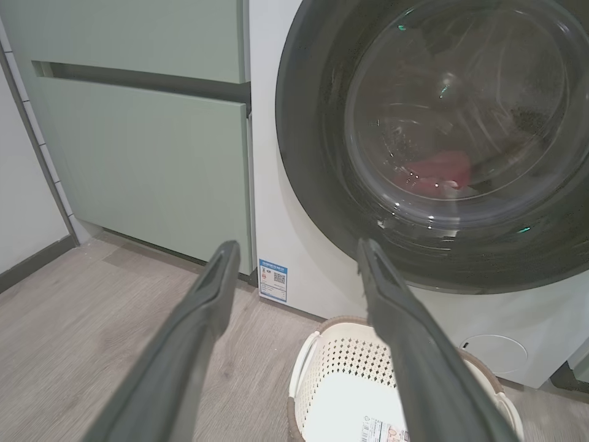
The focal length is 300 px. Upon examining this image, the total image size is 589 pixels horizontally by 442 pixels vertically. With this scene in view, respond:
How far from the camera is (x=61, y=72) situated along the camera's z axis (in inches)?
24.95

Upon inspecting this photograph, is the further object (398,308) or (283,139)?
(283,139)

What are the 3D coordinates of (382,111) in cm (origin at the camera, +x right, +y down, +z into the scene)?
(12.7, -15.8, 42.6)

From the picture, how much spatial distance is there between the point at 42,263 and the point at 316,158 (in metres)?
0.892

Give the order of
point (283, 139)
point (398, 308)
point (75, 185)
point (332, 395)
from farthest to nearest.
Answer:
point (75, 185), point (332, 395), point (283, 139), point (398, 308)

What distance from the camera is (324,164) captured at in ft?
1.522

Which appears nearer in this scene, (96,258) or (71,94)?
(71,94)

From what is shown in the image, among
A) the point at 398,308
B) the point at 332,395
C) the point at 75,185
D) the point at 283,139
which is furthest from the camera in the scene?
the point at 75,185

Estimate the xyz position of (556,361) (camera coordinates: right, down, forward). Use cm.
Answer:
(46.3, 25.0, 50.5)

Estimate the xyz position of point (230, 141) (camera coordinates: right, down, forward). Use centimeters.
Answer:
(-11.2, -14.0, 53.1)

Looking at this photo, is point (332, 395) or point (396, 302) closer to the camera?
point (396, 302)

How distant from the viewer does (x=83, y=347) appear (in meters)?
0.670

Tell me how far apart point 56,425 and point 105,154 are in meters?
0.537

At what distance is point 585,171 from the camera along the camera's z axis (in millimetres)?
330

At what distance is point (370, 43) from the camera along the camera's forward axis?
373 millimetres

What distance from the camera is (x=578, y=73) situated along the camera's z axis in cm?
30.4

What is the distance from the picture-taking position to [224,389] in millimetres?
594

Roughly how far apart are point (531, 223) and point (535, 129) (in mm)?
121

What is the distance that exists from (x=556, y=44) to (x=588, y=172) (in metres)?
0.149

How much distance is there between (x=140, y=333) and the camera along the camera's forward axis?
2.303ft

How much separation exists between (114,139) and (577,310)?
2.978 feet

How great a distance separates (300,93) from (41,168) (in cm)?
77.4

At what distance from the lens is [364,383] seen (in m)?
0.585
